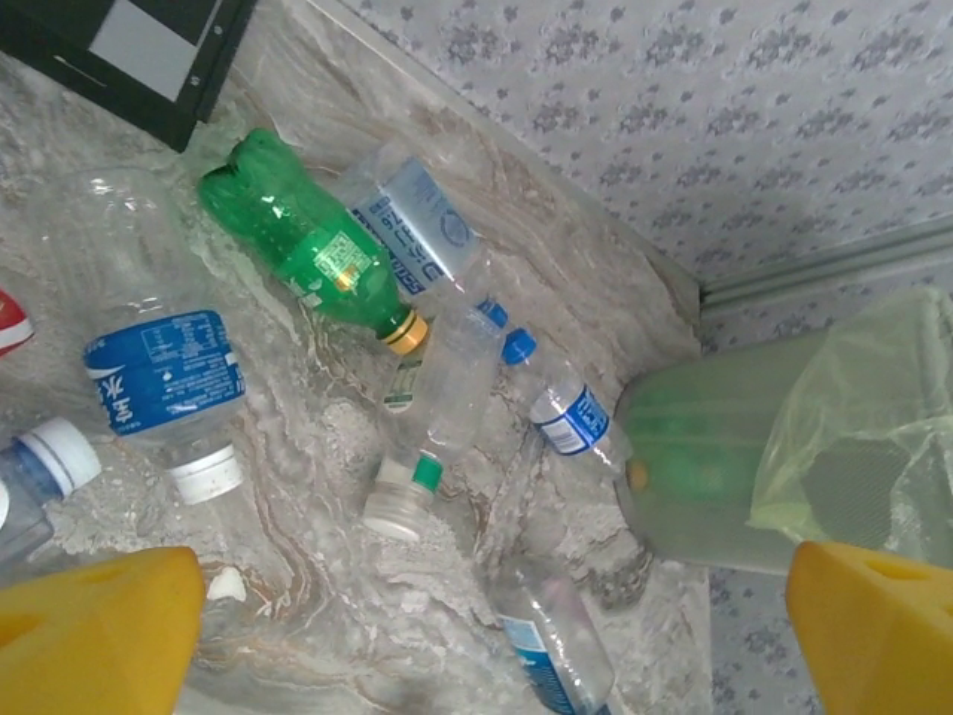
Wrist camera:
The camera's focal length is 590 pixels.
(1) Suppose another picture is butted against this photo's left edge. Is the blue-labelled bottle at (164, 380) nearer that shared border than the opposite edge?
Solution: yes
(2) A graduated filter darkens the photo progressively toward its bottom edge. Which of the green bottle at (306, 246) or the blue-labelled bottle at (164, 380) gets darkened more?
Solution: the blue-labelled bottle
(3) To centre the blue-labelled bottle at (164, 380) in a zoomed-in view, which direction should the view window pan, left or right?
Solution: left
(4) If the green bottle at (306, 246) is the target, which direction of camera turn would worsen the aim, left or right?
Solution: right
